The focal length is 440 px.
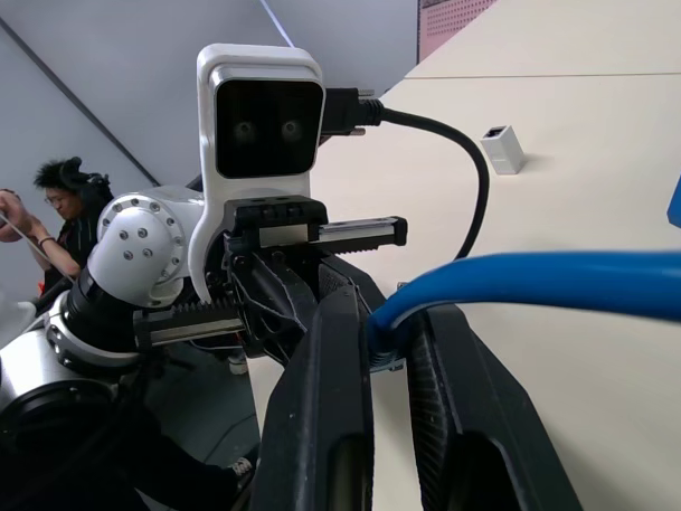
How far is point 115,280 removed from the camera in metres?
0.234

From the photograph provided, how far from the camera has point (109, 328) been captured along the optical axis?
25.4 cm

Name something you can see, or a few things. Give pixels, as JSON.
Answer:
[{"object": "person", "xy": [49, 198]}]

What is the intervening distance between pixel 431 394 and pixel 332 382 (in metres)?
0.015

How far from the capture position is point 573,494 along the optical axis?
0.179ft

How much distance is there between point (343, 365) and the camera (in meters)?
0.067

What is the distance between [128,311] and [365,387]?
22.5 cm

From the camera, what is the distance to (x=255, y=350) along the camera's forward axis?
165 millimetres

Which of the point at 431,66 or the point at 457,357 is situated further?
the point at 431,66

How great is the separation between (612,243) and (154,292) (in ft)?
0.831

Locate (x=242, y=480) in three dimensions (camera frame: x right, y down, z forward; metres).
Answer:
(-0.261, 0.598, 1.155)

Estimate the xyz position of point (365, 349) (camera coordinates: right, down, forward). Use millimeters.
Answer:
(4, 16, 73)

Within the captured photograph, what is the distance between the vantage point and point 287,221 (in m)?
0.161

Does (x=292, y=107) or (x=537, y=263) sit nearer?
(x=537, y=263)

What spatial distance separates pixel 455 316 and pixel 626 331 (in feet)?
0.549

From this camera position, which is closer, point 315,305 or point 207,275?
point 315,305

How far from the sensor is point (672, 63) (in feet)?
1.045

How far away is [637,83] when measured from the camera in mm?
327
